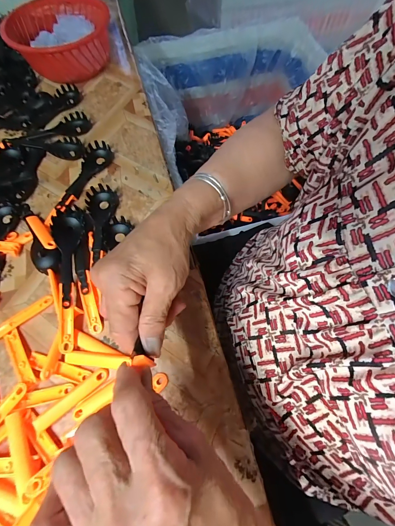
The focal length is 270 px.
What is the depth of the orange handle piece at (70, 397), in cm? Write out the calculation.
Edge pixels: (35, 429), (108, 370)
Physical span ≈ 9.5 cm
Apparent span = √((108 - 35)² + (429 - 370)²) = 94 px
Depth = focal length · physical span / apparent span = 270 · 9.5 / 94 = 27.3 cm
